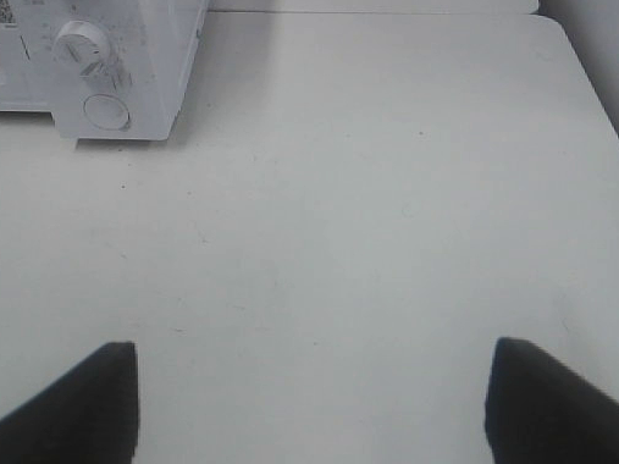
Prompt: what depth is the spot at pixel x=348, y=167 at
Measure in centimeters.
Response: 52.3 centimeters.

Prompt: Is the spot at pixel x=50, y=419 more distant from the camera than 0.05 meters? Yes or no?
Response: Yes.

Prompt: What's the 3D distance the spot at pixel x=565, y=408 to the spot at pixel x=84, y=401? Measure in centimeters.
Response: 7.2 centimeters.

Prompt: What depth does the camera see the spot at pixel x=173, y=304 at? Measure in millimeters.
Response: 428 millimeters.

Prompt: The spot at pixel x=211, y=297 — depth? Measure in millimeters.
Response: 432 millimeters.

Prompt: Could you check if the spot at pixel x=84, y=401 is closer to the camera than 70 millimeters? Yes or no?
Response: No.

